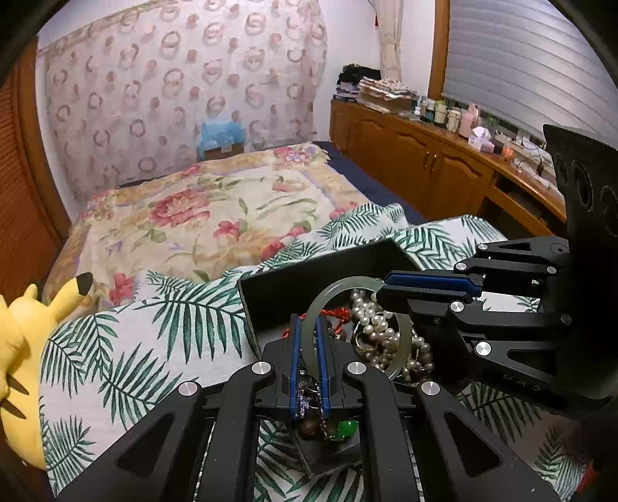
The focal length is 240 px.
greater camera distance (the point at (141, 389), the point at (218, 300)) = point at (218, 300)
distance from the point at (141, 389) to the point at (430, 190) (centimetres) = 151.7
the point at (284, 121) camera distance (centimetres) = 172.7
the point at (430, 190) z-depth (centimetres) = 125.3
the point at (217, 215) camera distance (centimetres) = 79.6
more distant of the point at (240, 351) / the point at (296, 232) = point at (296, 232)
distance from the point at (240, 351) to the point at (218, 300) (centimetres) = 5.7
